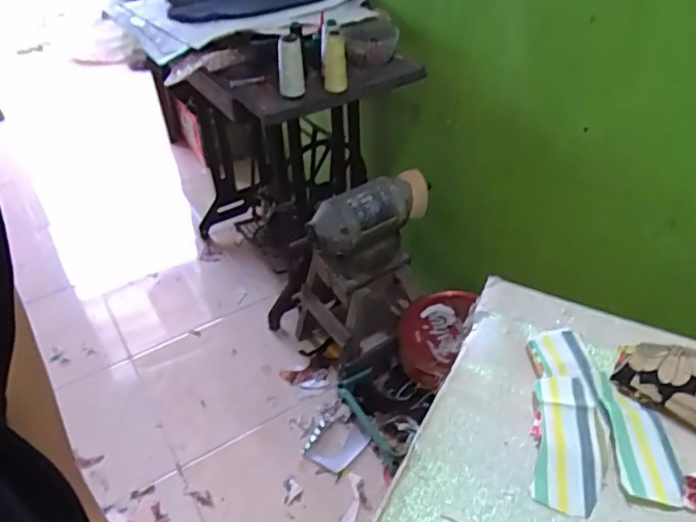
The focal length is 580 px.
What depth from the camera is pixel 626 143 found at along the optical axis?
3.494 feet

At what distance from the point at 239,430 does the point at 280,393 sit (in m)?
0.14

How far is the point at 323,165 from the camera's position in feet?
5.21

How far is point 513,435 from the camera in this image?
1.800ft

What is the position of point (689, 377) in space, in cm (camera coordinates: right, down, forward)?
(32.3, 11.1, 55.0)

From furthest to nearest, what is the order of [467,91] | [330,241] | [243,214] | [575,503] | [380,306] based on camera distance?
[243,214]
[380,306]
[330,241]
[467,91]
[575,503]

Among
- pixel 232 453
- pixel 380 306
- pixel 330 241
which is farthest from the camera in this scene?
pixel 380 306

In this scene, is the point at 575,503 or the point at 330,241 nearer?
the point at 575,503

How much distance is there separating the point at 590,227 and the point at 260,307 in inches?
37.23

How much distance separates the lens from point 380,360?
59.65 inches

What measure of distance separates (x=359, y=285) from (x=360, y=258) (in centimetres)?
8.5

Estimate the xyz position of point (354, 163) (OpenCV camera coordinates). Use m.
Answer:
(0.018, -0.258, 1.537)

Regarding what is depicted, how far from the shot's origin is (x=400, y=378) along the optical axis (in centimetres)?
142.1

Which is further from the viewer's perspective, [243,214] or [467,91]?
[243,214]

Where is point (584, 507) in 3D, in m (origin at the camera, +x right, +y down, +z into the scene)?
(0.200, 0.208, 0.491)

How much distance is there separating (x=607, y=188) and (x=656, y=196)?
0.317 feet

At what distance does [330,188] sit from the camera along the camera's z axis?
1.62 meters

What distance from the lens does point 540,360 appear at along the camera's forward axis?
1.970 ft

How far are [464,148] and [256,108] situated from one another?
18.05 inches

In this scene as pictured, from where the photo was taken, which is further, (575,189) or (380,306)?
(380,306)

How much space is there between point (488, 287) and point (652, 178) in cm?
59.5

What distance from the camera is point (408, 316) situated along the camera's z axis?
146.1 centimetres

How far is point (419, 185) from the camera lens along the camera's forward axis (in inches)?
52.25
